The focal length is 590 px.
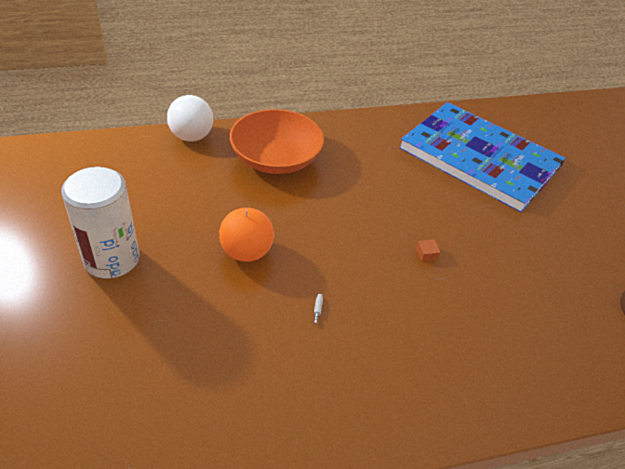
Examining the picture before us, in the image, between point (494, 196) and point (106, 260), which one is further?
point (494, 196)

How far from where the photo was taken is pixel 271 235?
71.3cm

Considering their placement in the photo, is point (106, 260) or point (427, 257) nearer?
point (106, 260)

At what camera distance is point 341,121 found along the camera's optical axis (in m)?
0.956

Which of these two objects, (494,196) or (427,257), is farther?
(494,196)

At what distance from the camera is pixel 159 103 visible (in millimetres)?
2392

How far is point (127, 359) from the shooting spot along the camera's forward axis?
0.627 meters

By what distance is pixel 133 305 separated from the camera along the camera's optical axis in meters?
0.676

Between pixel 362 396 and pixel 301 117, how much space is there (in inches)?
17.56

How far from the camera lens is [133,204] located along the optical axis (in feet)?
2.589

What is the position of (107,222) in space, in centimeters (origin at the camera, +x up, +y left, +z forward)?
(1.2, 22.0, 63.4)

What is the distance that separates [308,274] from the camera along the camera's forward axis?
0.729m

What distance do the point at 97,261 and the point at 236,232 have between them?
0.161 metres

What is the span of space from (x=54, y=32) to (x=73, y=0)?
0.162 m

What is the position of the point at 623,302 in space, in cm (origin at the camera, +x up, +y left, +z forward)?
(-8.4, -38.1, 73.1)

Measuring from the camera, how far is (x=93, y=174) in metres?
0.643

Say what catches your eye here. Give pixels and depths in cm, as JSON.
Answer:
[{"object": "block", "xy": [428, 250], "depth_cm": 75.3}, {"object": "ball", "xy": [190, 118], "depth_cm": 84.3}, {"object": "can", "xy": [101, 221], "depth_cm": 63.0}]

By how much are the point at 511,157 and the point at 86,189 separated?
1.989 ft
